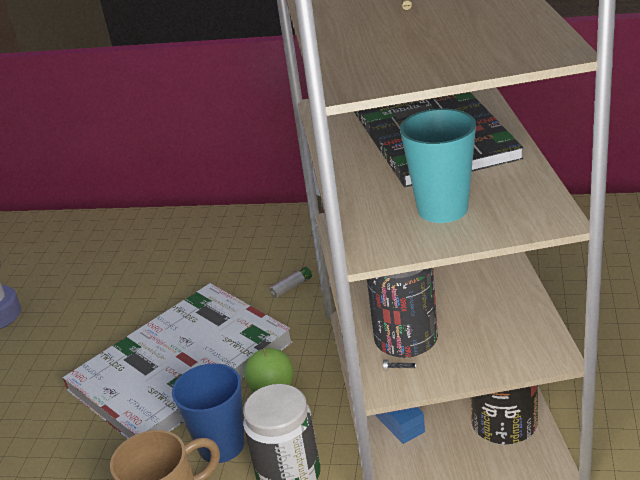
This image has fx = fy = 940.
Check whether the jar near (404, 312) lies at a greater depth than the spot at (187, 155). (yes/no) no
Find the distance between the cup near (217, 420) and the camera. 41 in
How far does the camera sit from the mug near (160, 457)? 41 in
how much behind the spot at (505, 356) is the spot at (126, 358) 12 in
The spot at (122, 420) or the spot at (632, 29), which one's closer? the spot at (122, 420)
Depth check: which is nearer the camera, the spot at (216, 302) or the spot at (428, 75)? the spot at (428, 75)
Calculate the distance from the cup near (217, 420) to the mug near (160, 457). 3 in
